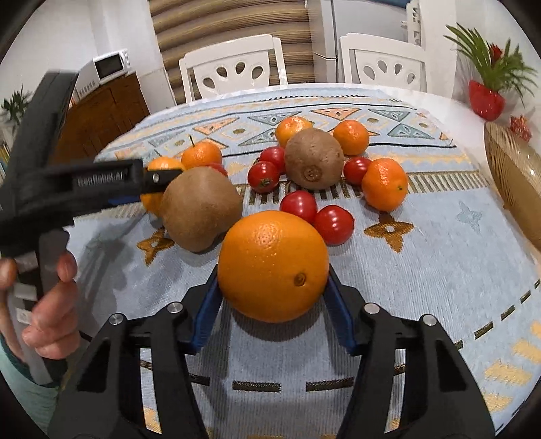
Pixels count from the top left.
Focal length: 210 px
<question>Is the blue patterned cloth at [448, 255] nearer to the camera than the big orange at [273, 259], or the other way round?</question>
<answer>big orange</answer>
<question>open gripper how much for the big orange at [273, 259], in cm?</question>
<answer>5.5</answer>
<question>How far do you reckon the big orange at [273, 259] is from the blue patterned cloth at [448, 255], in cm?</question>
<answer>14.3</answer>
